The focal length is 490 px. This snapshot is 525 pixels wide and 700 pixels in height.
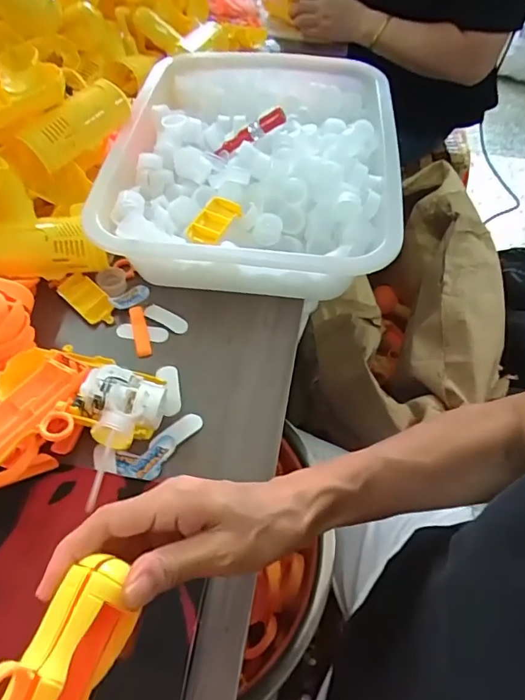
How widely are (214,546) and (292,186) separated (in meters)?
0.37

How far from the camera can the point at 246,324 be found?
49.5 centimetres

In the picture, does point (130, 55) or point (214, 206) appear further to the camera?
point (130, 55)

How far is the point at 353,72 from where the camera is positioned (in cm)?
60.8

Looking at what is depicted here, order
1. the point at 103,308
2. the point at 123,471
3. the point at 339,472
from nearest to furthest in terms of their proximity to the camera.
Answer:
the point at 339,472
the point at 123,471
the point at 103,308

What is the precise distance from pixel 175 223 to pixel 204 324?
4.16 inches

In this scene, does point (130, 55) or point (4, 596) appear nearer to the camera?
point (4, 596)

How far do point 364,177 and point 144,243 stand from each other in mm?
232

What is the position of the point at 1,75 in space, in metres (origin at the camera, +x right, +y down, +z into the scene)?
(-0.285, -0.300, 0.518)

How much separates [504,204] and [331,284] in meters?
1.49

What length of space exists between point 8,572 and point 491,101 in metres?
1.12

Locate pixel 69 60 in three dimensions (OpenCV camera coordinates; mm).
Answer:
(-236, -354, 581)

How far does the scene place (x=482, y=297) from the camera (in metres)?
0.68

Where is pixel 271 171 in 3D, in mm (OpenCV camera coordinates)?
(9, -187, 504)

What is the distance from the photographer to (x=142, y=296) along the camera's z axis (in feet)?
1.66

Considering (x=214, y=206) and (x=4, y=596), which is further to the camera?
(x=214, y=206)

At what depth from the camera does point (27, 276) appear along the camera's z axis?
0.49 meters

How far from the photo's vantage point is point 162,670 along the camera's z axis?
12.36 inches

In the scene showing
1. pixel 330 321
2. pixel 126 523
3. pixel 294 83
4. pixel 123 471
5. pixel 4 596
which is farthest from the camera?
pixel 330 321

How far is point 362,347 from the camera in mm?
654

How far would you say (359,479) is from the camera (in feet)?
1.02

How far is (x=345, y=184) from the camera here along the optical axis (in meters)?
0.48

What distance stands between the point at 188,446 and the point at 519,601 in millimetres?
265
